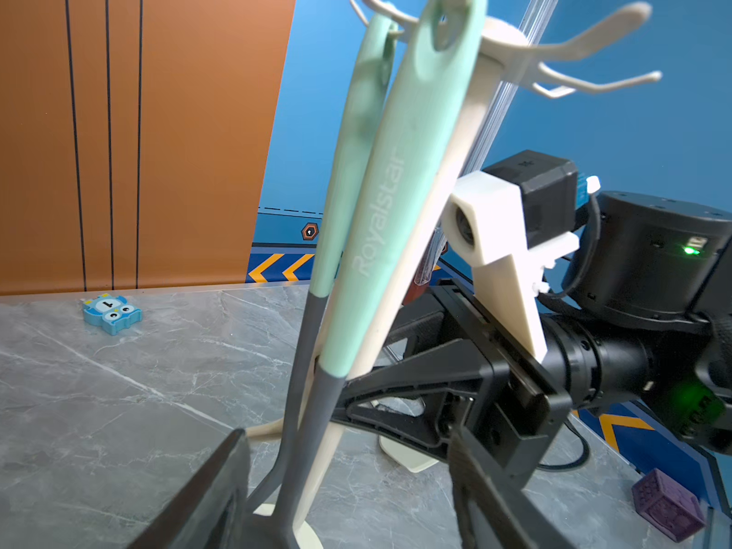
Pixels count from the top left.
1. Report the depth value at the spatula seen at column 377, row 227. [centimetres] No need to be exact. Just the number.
9
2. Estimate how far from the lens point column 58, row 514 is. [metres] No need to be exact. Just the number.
0.27
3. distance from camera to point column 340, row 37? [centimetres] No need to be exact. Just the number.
54
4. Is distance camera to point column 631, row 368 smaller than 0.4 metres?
yes
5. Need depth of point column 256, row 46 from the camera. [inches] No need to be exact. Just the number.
18
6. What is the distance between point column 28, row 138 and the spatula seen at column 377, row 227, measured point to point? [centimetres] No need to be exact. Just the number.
55
